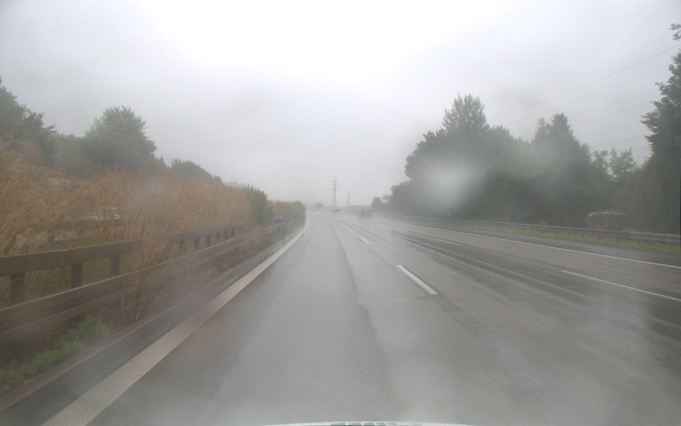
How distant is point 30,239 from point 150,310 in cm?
208

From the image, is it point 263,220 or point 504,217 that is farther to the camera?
point 504,217

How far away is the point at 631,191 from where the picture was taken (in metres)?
42.0

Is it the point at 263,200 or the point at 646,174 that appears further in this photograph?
the point at 646,174

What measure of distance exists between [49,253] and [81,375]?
1.51m

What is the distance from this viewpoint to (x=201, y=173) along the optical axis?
16.3 m

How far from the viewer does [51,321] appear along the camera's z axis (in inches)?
220

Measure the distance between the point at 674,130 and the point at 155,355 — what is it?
34.7m

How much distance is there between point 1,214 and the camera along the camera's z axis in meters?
5.33

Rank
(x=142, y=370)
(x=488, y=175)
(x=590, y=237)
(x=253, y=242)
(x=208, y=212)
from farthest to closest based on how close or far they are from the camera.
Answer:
1. (x=488, y=175)
2. (x=590, y=237)
3. (x=253, y=242)
4. (x=208, y=212)
5. (x=142, y=370)

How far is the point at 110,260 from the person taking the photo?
31.1 ft

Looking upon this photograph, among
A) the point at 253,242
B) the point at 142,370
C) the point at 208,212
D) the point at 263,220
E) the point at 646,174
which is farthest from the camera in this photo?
the point at 646,174

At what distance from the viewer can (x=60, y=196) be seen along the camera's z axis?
22.0 feet

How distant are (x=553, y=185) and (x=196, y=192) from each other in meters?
49.3

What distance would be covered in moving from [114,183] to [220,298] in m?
3.52

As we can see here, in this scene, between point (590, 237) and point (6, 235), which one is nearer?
point (6, 235)

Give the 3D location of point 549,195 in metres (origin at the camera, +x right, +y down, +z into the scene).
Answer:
(20.04, -1.36, 56.52)

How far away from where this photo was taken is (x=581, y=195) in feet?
186

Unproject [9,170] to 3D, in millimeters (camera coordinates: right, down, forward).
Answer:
(-3482, -384, 5923)

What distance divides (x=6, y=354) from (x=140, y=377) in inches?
51.8

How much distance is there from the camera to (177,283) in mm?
9741

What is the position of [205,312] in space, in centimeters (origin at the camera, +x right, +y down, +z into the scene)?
(-208, 145, 843)

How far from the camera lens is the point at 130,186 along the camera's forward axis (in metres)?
12.2
